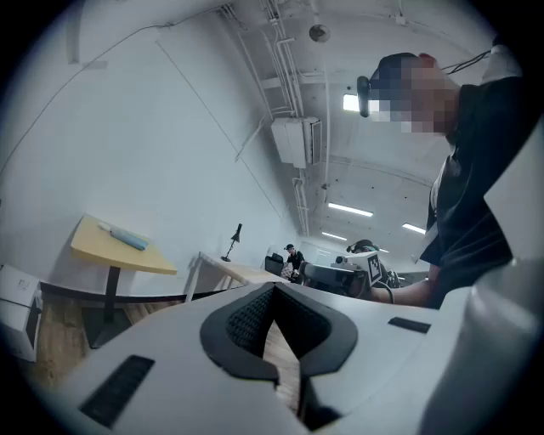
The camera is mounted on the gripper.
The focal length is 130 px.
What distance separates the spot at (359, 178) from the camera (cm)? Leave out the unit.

283.7

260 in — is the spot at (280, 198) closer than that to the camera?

yes

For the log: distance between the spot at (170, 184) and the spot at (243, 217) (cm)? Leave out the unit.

125.9

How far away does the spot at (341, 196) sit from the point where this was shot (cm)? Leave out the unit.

382.9

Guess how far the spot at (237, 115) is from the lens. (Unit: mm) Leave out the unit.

1350

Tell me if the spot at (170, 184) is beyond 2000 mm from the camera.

no

